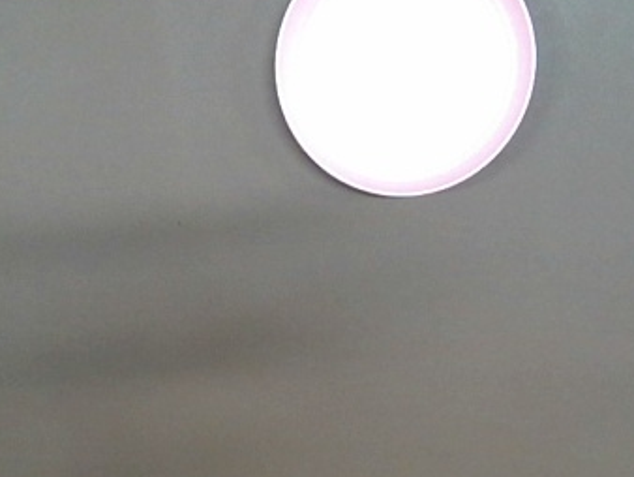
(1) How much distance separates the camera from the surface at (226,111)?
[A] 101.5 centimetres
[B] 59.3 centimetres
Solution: [B] 59.3 centimetres
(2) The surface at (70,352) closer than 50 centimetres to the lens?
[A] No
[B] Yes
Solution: [A] No
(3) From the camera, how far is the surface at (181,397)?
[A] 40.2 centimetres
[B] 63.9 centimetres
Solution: [B] 63.9 centimetres
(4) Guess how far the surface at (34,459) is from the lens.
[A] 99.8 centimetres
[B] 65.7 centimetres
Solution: [B] 65.7 centimetres
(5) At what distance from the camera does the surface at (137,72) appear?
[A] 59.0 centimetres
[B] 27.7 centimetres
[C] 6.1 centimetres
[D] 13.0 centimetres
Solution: [A] 59.0 centimetres
